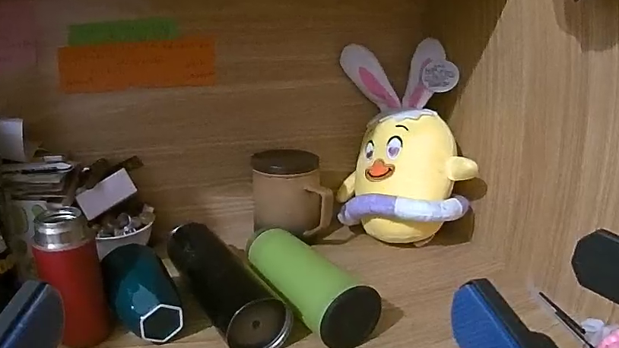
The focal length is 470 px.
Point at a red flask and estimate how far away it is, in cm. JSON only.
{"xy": [71, 277], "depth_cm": 37.9}
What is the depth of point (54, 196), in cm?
49.9
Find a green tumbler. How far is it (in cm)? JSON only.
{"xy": [312, 279], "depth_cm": 42.1}
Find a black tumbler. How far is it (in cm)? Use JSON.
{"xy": [229, 291], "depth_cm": 40.6}
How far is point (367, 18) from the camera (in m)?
0.653
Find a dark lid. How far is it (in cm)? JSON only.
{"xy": [285, 162], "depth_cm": 60.8}
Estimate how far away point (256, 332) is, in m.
0.397
